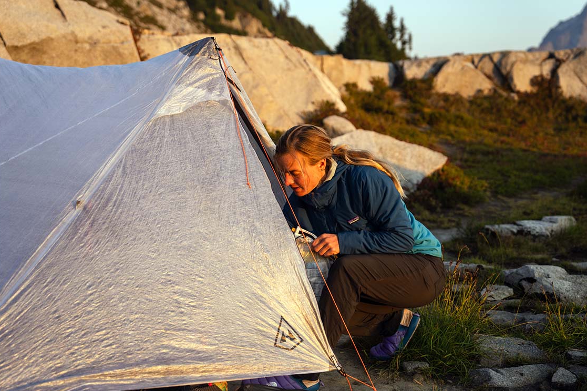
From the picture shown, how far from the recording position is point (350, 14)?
99.0 ft

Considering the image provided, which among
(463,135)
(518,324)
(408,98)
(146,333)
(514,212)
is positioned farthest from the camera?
(408,98)

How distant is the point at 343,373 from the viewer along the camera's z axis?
10.3ft

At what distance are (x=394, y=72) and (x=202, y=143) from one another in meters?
19.1

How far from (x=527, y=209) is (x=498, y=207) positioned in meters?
0.73

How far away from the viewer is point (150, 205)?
3.11 meters

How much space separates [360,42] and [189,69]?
83.0ft

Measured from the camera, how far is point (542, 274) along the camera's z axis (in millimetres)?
5282

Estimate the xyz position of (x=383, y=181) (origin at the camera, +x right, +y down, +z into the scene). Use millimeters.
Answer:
(582, -93, 3331)

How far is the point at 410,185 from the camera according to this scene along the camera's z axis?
10.6 m

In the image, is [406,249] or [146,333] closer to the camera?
[146,333]

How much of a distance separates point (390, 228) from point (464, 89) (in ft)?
61.9

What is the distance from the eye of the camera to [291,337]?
10.2 feet

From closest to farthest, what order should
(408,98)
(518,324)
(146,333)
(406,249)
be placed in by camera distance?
(146,333), (406,249), (518,324), (408,98)

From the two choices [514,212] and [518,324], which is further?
[514,212]

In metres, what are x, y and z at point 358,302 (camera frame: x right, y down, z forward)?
(0.42, 0.70, 3.36)

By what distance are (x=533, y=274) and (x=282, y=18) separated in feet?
171

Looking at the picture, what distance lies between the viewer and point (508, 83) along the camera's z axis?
20718mm

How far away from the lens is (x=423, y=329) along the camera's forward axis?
3.78 metres

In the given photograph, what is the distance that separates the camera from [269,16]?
50007mm

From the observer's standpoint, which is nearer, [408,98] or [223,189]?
[223,189]

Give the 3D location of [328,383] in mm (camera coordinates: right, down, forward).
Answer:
(237, 1286, 3519)

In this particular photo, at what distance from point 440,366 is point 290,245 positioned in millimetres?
1442
